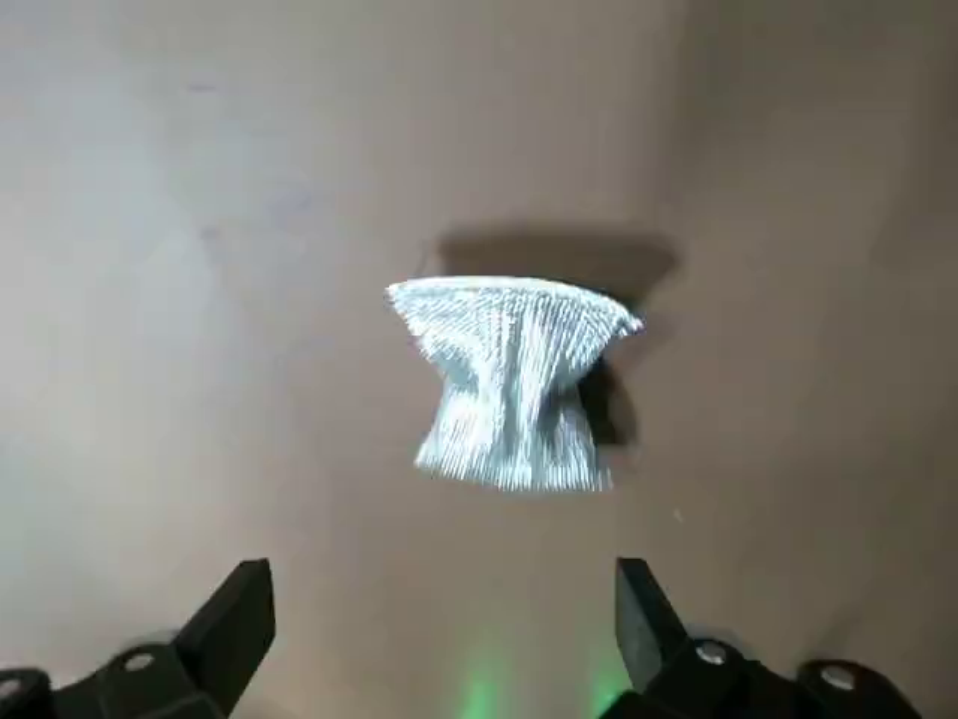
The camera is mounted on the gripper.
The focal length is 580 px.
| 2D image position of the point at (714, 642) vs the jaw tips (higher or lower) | lower |
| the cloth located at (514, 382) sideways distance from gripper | right by 2 centimeters |
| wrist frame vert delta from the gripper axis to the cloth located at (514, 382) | up by 3 centimeters |
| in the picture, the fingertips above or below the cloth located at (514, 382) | below |
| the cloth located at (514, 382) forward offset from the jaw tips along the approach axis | 10 centimeters |
